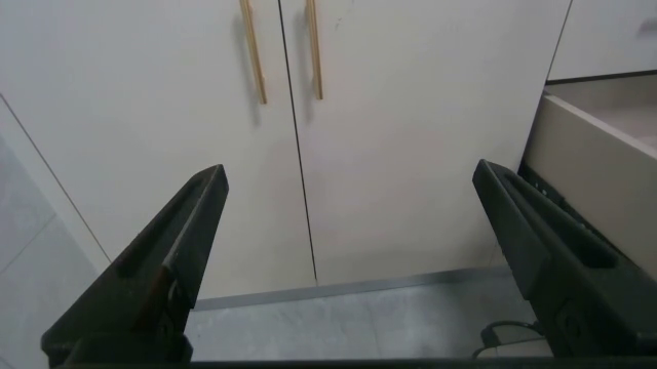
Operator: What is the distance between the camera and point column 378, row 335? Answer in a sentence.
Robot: From the viewpoint of this photo, point column 378, row 335 is 81.1 cm away.
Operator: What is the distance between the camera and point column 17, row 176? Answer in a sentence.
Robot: From the viewpoint of this photo, point column 17, row 176 is 50.9 cm away.
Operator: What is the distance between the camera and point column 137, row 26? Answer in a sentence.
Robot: From the viewpoint of this photo, point column 137, row 26 is 42.5 cm away.
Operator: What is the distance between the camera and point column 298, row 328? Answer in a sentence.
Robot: From the viewpoint of this photo, point column 298, row 328 is 83.3 cm away.
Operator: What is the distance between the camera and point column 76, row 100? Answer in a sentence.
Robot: From the viewpoint of this photo, point column 76, row 100 is 46.9 cm away.
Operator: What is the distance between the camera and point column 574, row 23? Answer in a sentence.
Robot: From the viewpoint of this photo, point column 574, row 23 is 49.5 cm away.
